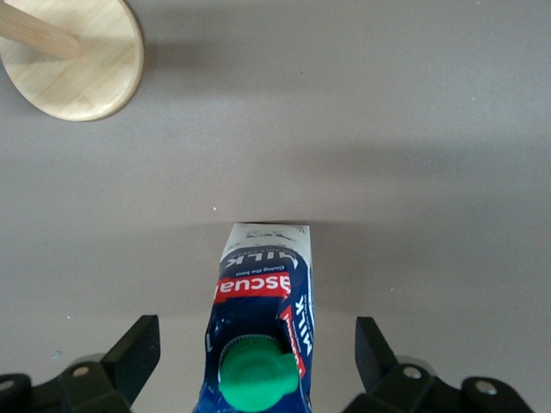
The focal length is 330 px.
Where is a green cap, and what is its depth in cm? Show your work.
Location: (256, 379)
Opposite edges: (219, 373), (298, 373)
Span in the image = 298 - 219 = 79 px
Actual span ≈ 3.5 cm
Distance = focal length × actual span / span in the image = 330 × 3.5 / 79 = 14.6 cm
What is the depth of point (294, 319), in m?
0.168
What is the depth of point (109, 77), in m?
0.292
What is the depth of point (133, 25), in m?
0.283
